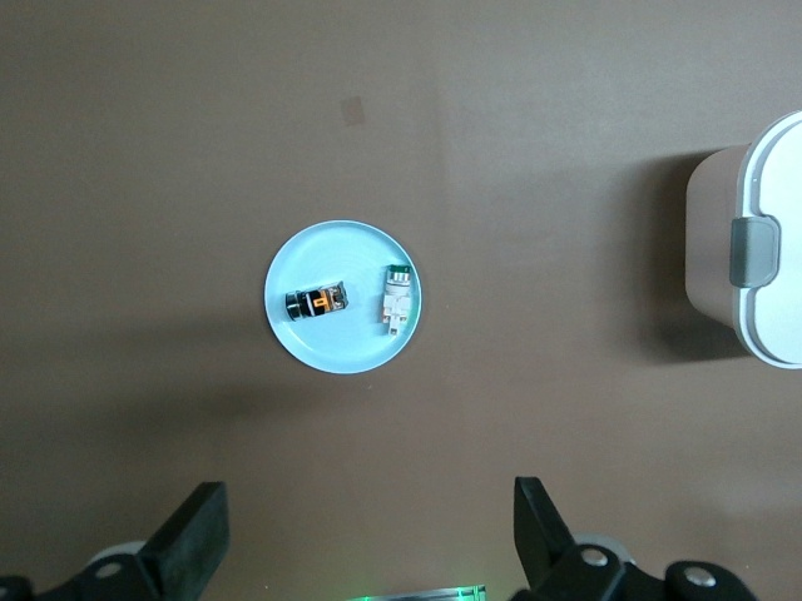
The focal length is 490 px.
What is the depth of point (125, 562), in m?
0.105
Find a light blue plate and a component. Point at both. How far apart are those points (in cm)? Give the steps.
Light blue plate: pixel (346, 341), depth ~ 59.9 cm
Component: pixel (327, 299), depth ~ 56.1 cm
Offset in the image plane ~ 5.3 cm
Depth offset = 59.9 - 56.1 = 3.8 cm
Distance = sqrt(offset in the image plane**2 + depth offset**2) = sqrt(5.3**2 + 3.8**2) = 6.5 cm
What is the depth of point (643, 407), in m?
0.628
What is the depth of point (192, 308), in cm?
59.1
